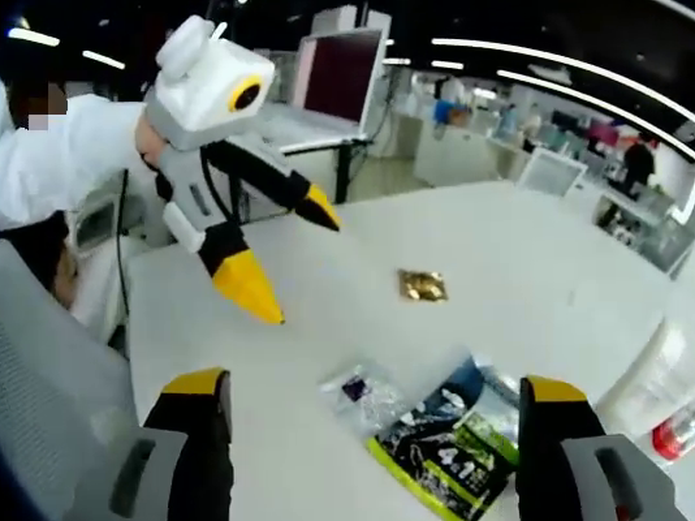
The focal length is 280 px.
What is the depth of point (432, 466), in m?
0.169
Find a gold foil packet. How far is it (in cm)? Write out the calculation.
Pixel: (417, 285)
Opposite edges: (400, 284), (444, 287)
Size in pixels = √((444 − 400)² + (287 − 284)²) = 44 px
True size ≈ 6.2 cm
Depth = focal length × true size ÷ size in pixels = 280 × 6.2 ÷ 44 = 39.5 cm
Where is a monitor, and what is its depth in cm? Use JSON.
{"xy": [339, 61], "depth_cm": 52.5}
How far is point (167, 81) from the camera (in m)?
0.108
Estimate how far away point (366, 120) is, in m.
0.523
